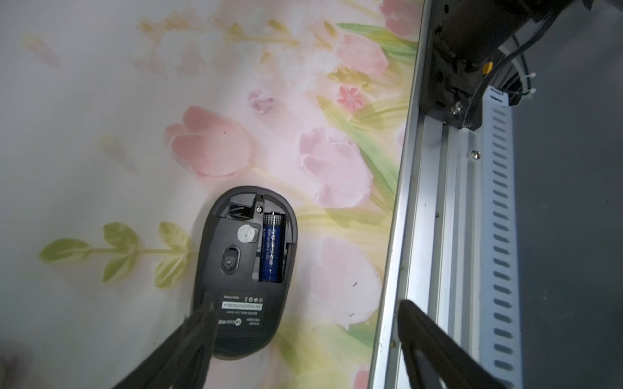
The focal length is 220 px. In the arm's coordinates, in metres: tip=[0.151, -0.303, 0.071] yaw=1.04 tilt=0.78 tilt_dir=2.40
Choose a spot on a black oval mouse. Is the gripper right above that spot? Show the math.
Black oval mouse: at (242, 269)
Where the gripper would land: (288, 291)
Offset right in the image: about -0.031 m
Offset up in the image: about 0.015 m
Image right, in the arm's axes = (cos(yaw), sin(yaw)) = (cos(1.04), sin(1.04)) = (0.506, 0.862)
Image up, in the arm's axes = (-sin(yaw), cos(yaw)) = (-0.862, 0.506)
Move = offset right * image right + offset up * image up = -0.031 * (0.506, 0.862) + 0.015 * (-0.862, 0.506) = (-0.029, -0.019) m
Target = tip + move = (0.151, -0.303) + (-0.029, -0.019) = (0.122, -0.322) m
Distance to move = sqrt((-0.029)^2 + (-0.019)^2) = 0.035 m
Lined up (within 0.02 m)? 0.035 >= 0.02, so no
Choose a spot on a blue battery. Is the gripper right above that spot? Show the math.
Blue battery: at (271, 249)
Where the gripper would land: (288, 291)
Offset right in the image: about -0.014 m
Offset up in the image: about 0.026 m
Image right, in the arm's axes = (cos(yaw), sin(yaw)) = (cos(1.04), sin(1.04)) = (0.506, 0.862)
Image up, in the arm's axes = (-sin(yaw), cos(yaw)) = (-0.862, 0.506)
Move = offset right * image right + offset up * image up = -0.014 * (0.506, 0.862) + 0.026 * (-0.862, 0.506) = (-0.029, 0.001) m
Target = tip + move = (0.151, -0.303) + (-0.029, 0.001) = (0.122, -0.302) m
Distance to move = sqrt((-0.029)^2 + 0.001^2) = 0.029 m
Lined up (within 0.02 m)? 0.029 >= 0.02, so no
